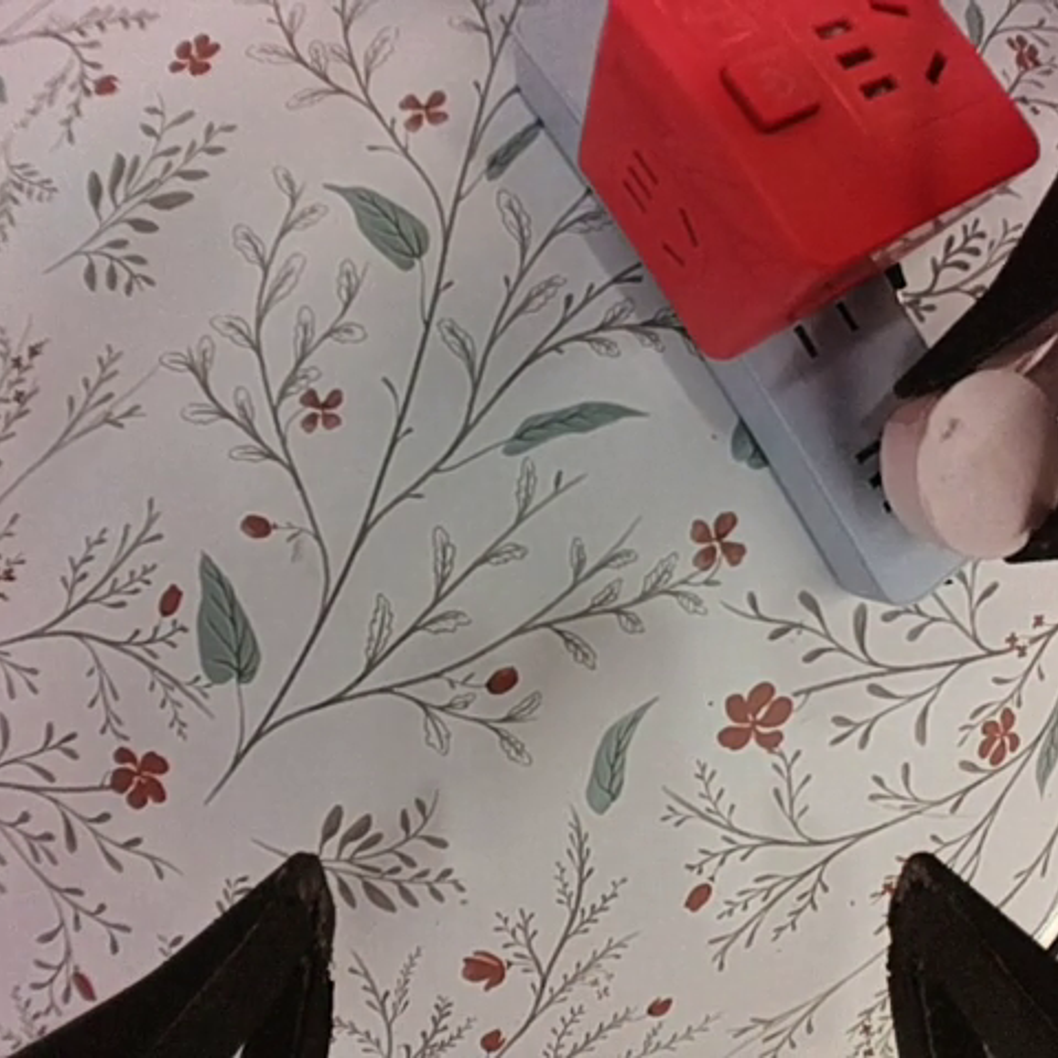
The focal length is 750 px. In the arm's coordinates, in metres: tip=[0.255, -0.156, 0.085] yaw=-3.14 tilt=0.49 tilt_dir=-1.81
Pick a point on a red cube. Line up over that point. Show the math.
Red cube: pixel (776, 144)
Where the gripper would land: (568, 748)
Gap right in the image: about 0.024 m
Gap up in the image: about 0.108 m
Image right, in the arm's axes = (cos(yaw), sin(yaw)) = (cos(-3.14), sin(-3.14)) = (-1.000, -0.002)
Image up, in the arm's axes = (-sin(yaw), cos(yaw)) = (0.002, -1.000)
Move = gap right * image right + gap up * image up = 0.024 * (-1.000, -0.002) + 0.108 * (0.002, -1.000) = (-0.024, -0.108) m
Goal = tip + move = (0.255, -0.156) + (-0.024, -0.108) = (0.231, -0.264) m
Length of the move = sqrt((-0.024)^2 + (-0.108)^2) = 0.111 m
Lined up already (within 0.02 m)? 0.111 >= 0.02, so no
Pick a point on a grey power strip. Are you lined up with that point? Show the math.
Grey power strip: pixel (810, 391)
Where the gripper would land: (568, 748)
Gap right in the image: about 0.051 m
Gap up in the image: about 0.084 m
Image right, in the arm's axes = (cos(yaw), sin(yaw)) = (cos(-3.14), sin(-3.14)) = (-1.000, -0.002)
Image up, in the arm's axes = (-sin(yaw), cos(yaw)) = (0.002, -1.000)
Move = gap right * image right + gap up * image up = 0.051 * (-1.000, -0.002) + 0.084 * (0.002, -1.000) = (-0.051, -0.084) m
Goal = tip + move = (0.255, -0.156) + (-0.051, -0.084) = (0.204, -0.240) m
Length of the move = sqrt((-0.051)^2 + (-0.084)^2) = 0.098 m
Lined up (within 0.02 m)? 0.098 >= 0.02, so no
